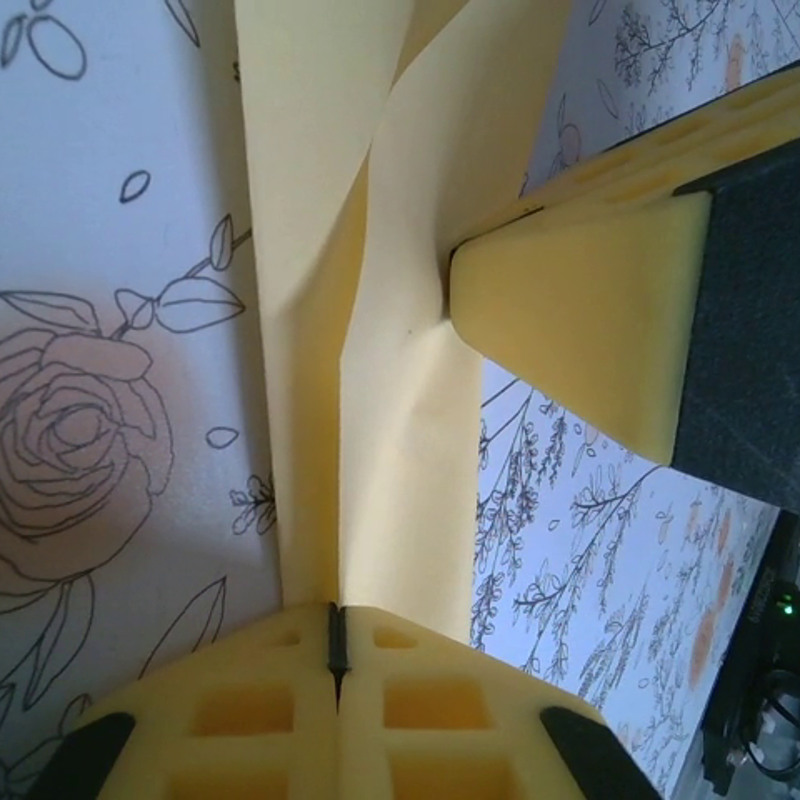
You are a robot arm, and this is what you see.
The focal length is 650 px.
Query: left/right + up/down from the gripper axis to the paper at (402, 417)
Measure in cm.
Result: Right by 1.0 centimetres, up by 2.6 centimetres
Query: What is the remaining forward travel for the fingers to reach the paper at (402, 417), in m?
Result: Approximately 0.020 metres
